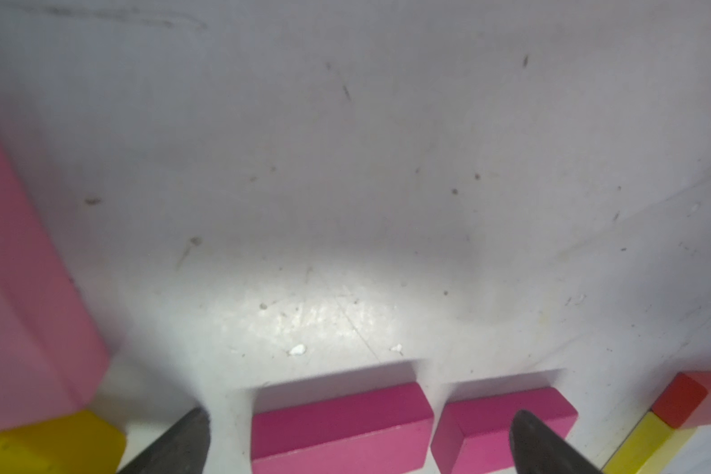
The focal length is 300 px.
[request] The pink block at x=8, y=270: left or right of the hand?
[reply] left
